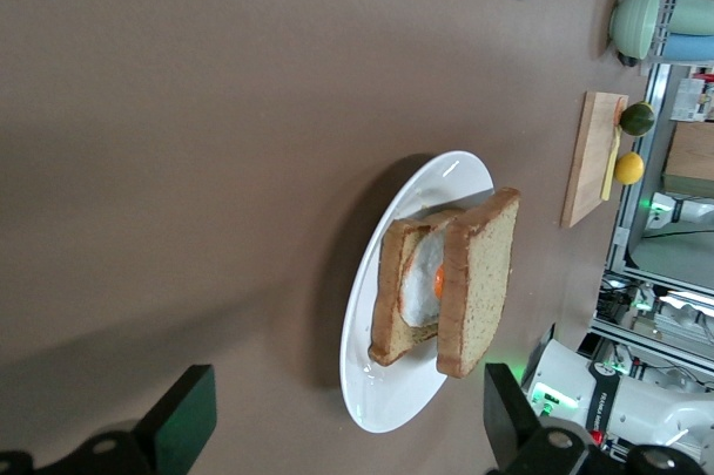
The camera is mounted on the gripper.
Input: The fried egg doesn't move. Which direction in the frame, up or down, does the white plate at pixel x=384, y=398 have to travel to reach it?
Output: up
Input: In this image, should the gripper shift left or right to widen the gap between itself and the white plate at pixel x=384, y=398?
Output: left
Input: In image coordinates, is the end effector's position left of the fried egg? Write 1 for yes and 0 for no.
Output: 1
